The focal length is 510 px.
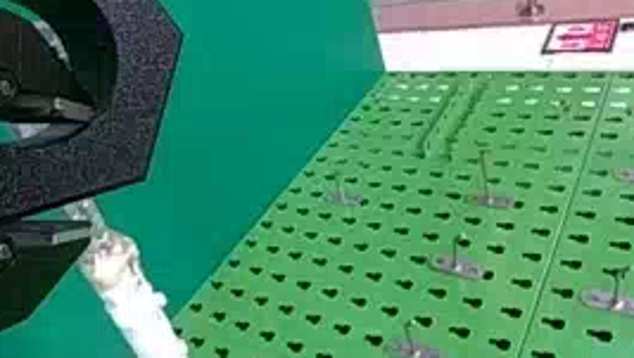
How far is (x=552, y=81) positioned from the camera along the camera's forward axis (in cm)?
106.2

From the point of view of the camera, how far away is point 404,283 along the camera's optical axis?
2.481 ft

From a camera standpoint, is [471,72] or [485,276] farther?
[471,72]

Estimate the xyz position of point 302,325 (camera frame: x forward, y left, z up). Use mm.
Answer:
(738, 21, -211)

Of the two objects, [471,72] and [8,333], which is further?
[471,72]

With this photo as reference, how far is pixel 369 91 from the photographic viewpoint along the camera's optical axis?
1.242 metres

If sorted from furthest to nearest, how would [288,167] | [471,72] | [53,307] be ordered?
[471,72] → [288,167] → [53,307]

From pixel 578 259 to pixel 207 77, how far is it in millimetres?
606

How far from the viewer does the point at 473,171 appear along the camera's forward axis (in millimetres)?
903

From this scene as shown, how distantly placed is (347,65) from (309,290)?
0.565m

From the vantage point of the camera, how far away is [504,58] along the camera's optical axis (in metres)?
1.422

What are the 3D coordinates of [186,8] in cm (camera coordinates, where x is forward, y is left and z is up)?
(77.3, 20.0, 26.2)

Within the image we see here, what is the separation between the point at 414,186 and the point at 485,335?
328 mm

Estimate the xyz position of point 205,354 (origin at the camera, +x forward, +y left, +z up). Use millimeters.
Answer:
(745, 163, -256)

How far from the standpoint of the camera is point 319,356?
0.706 metres

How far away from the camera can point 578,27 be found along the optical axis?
1452mm

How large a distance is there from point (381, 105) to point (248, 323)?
611 millimetres

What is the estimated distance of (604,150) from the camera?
852 mm

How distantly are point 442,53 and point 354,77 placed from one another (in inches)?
19.36

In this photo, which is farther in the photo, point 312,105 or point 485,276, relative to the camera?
point 312,105

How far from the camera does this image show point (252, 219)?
948mm

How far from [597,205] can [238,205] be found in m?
0.570

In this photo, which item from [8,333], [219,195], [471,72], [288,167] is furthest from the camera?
[471,72]
